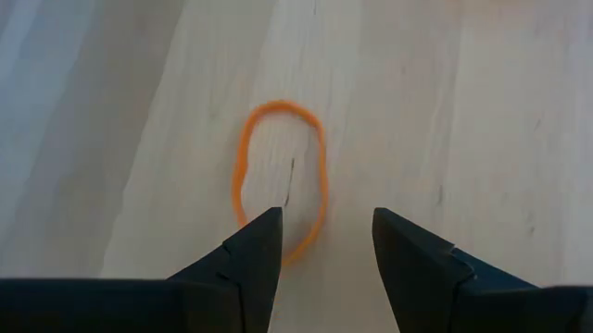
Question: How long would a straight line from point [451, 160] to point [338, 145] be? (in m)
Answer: about 0.05 m

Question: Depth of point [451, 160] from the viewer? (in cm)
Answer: about 13 cm

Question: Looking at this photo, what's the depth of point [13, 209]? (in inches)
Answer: about 5 in

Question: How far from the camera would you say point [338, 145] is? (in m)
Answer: about 0.13 m

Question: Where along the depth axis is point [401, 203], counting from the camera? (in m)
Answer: about 0.13 m

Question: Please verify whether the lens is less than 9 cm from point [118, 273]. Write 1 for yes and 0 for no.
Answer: 0

